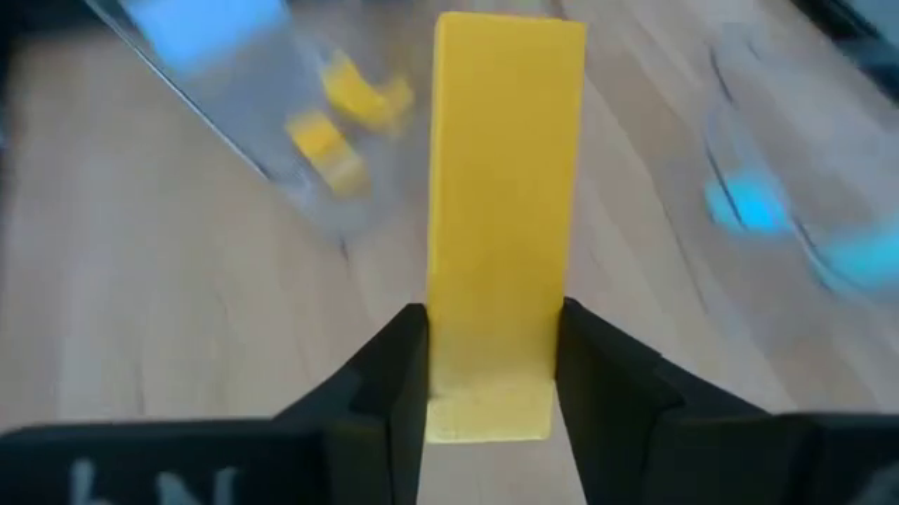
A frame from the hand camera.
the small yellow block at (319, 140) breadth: 3 centimeters
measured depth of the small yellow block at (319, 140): 35 centimeters
